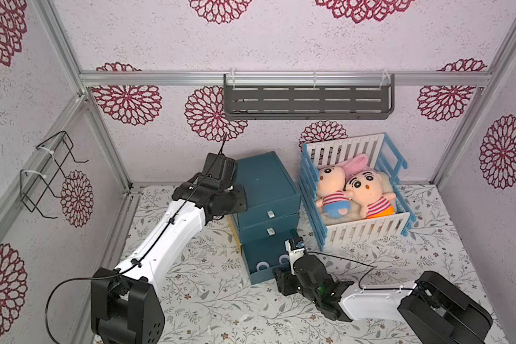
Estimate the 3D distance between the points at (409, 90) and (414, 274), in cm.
56.3
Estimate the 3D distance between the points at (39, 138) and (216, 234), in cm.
54.8
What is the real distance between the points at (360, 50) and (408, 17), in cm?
13.4
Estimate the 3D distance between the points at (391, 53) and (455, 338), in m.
0.774
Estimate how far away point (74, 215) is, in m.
0.962
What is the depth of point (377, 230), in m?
1.045
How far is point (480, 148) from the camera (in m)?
1.048
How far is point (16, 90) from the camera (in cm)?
73.8
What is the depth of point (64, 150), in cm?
86.1
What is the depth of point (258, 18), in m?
0.845
